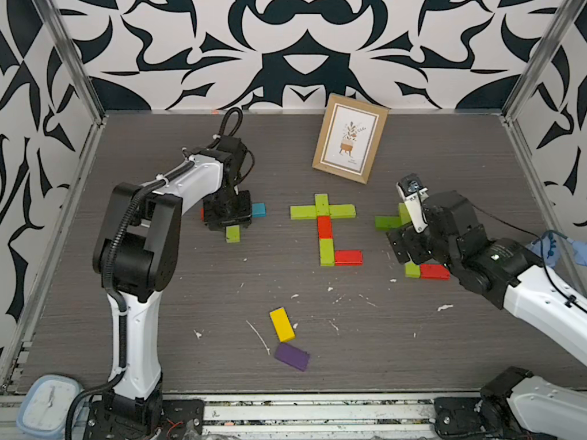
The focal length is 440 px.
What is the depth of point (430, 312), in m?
0.88
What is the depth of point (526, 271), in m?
0.55
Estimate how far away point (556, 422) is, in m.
0.58
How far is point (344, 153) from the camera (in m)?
1.07
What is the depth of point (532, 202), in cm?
105.3
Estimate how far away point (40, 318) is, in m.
0.88
